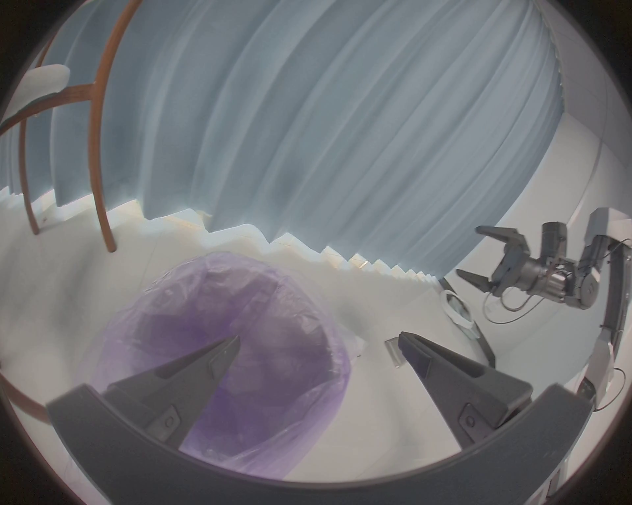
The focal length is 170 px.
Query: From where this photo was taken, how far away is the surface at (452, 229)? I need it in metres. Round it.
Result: 0.97 metres.
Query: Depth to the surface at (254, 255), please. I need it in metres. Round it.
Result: 0.59 metres.
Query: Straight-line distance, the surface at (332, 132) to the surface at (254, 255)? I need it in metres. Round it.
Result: 0.47 metres.
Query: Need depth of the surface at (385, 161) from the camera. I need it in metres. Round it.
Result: 0.50 metres.
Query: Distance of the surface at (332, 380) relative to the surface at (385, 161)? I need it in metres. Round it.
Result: 0.60 metres.
